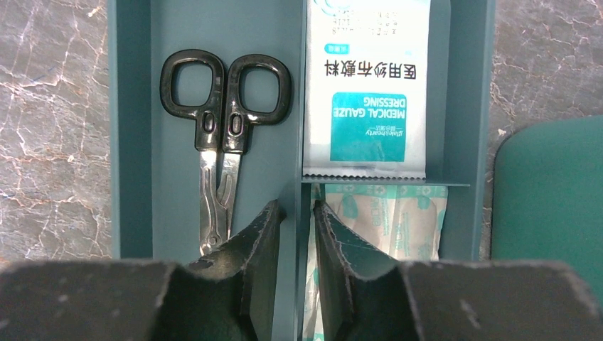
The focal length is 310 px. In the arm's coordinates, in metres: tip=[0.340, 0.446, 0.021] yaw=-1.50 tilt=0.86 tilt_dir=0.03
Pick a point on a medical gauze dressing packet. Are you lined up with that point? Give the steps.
Medical gauze dressing packet: at (367, 35)
Going straight down, the gripper lands at: (296, 206)
Offset right in the image ≈ 0.032 m
Offset up in the image ≈ 0.078 m
Image right, in the arm's axes = (cos(yaw), sin(yaw)) = (cos(-1.50), sin(-1.50)) = (0.071, -0.997)
Image up, in the arm's axes = (-sin(yaw), cos(yaw)) = (0.997, 0.071)
Move = offset right × image right + offset up × image up = 0.032 × (0.071, -0.997) + 0.078 × (0.997, 0.071) = (0.080, -0.026) m
Target = tip + move = (0.340, 0.446) + (0.080, -0.026) = (0.420, 0.420) m
Length of the move = √(0.080² + (-0.026)²) = 0.084 m
Lined up (within 0.02 m)? 0.084 ≥ 0.02, so no
